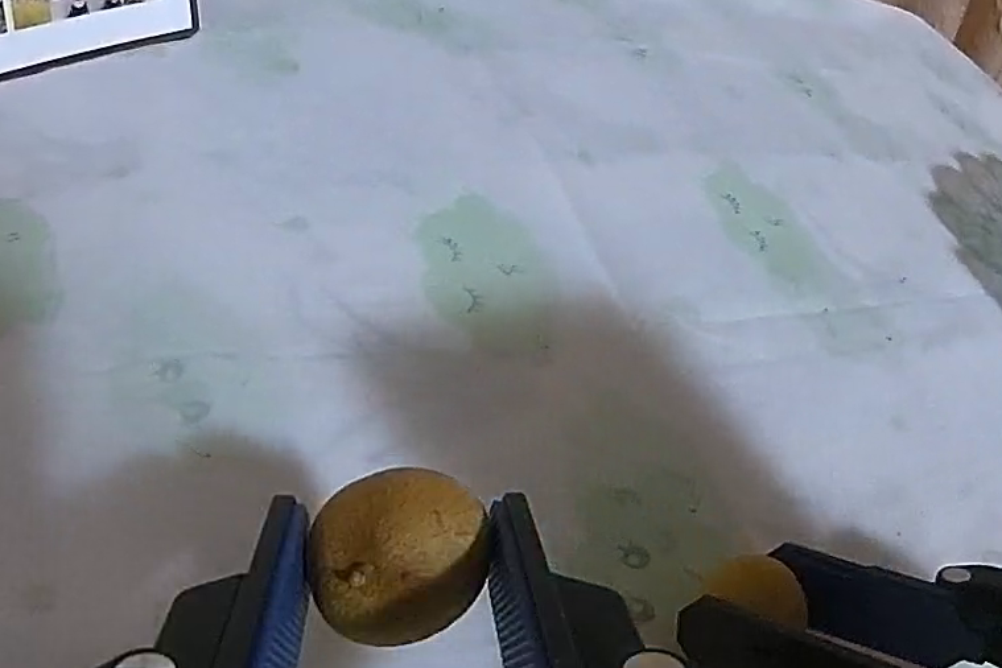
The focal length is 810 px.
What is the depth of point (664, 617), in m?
0.172
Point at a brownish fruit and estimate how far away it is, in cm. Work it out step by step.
Location: (396, 557)
Opposite edges: (398, 467), (398, 646)
Size in the image = 646 - 467 = 179 px
True size: about 2.6 cm
Distance from the camera = focal length * true size / size in the image = 810 * 2.6 / 179 = 11.8 cm
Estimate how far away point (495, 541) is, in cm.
11.4
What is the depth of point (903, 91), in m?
0.426
